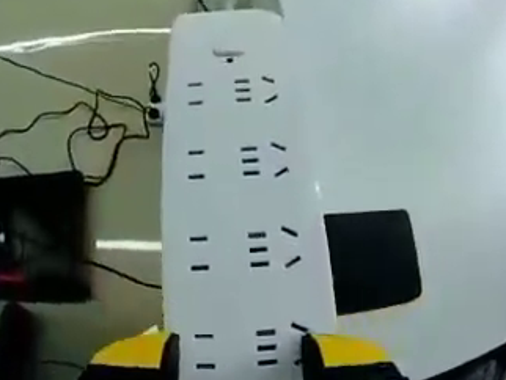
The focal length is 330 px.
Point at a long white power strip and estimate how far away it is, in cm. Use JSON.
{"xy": [238, 214], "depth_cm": 14.4}
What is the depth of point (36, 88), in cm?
103.1
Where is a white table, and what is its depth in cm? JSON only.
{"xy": [464, 105], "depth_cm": 21.3}
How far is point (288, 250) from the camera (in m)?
0.14
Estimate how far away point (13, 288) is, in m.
0.73
